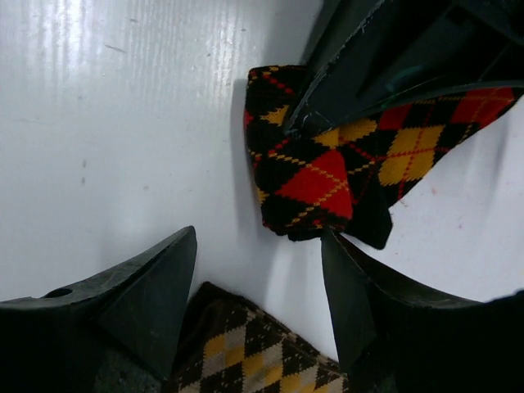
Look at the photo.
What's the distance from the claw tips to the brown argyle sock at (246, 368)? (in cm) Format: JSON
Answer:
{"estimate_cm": 8.7}
